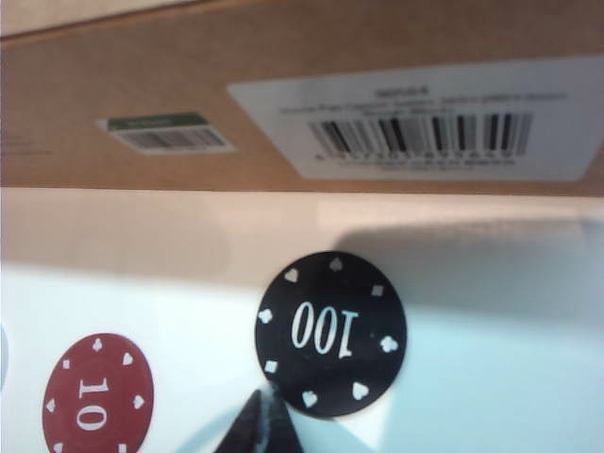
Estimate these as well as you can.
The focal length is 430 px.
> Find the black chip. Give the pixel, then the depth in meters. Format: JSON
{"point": [329, 331], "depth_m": 0.11}
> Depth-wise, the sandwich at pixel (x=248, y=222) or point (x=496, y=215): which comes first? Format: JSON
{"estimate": null}
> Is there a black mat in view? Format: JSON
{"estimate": false}
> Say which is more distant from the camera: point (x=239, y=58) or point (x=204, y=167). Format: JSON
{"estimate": "point (x=204, y=167)"}
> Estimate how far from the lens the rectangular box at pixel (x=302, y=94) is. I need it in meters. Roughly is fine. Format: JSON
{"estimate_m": 0.07}
